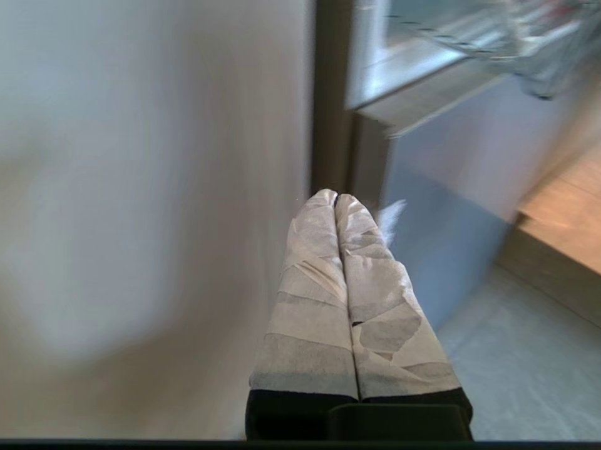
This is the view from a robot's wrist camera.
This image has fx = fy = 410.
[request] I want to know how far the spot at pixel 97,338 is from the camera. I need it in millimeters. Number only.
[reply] 397
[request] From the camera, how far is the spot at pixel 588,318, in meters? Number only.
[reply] 1.179
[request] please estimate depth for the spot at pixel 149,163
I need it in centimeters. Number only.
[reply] 33.0
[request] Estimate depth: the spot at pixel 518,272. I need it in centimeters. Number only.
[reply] 128.8
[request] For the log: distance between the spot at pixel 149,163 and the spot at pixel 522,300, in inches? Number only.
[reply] 47.7
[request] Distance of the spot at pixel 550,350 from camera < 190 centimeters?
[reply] Yes
